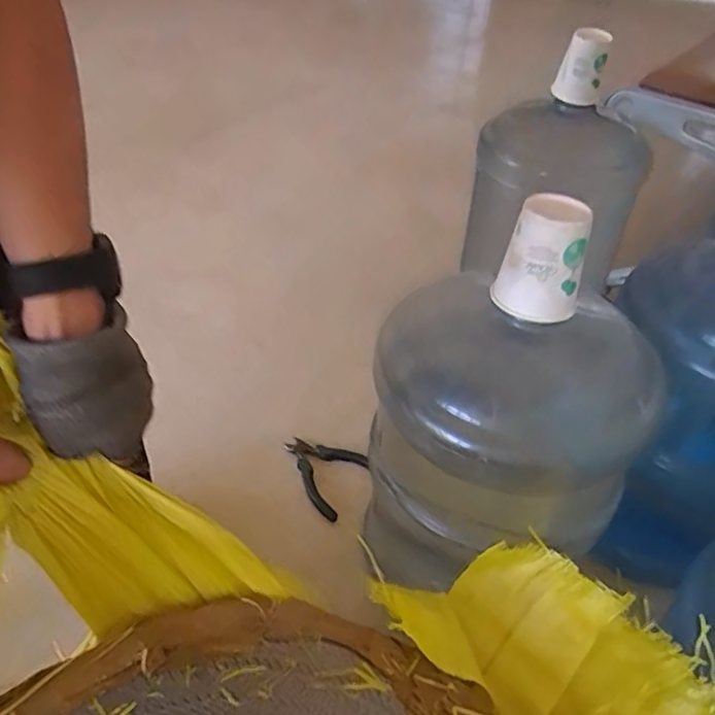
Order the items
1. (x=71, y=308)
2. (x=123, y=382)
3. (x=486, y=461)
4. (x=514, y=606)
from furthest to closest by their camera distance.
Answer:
(x=514, y=606) > (x=486, y=461) > (x=123, y=382) > (x=71, y=308)

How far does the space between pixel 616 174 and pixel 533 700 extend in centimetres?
74.0

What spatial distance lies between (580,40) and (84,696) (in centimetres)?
91.4

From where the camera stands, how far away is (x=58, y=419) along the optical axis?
0.398 meters

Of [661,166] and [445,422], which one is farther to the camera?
[661,166]

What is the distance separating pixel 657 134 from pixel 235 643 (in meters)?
0.997

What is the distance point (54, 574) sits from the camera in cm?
45.4

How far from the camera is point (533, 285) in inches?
18.49

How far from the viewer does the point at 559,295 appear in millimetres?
468

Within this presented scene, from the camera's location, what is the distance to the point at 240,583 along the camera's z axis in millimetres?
518

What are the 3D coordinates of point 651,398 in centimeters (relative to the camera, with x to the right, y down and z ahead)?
(24.2, 3.4, 49.5)

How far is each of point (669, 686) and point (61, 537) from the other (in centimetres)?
48.1

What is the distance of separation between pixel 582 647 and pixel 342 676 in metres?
0.206

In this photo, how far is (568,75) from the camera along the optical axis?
0.849 metres

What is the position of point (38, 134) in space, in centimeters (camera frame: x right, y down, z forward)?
(-18.7, -13.1, 35.2)

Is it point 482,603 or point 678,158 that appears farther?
point 678,158

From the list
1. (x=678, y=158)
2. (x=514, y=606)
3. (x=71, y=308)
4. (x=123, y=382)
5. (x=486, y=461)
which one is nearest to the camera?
(x=71, y=308)

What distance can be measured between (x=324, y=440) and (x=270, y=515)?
132 mm

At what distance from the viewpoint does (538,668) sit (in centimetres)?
51.1

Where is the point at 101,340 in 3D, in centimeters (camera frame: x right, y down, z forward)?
(-17.1, -1.1, 40.0)

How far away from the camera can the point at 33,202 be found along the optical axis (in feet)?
1.173

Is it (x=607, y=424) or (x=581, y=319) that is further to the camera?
(x=581, y=319)

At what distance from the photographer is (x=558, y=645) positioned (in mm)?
505
